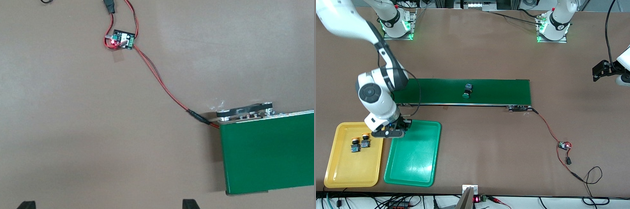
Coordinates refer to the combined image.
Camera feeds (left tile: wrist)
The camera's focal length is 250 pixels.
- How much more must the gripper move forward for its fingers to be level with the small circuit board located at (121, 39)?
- 401 mm from the fingertips.
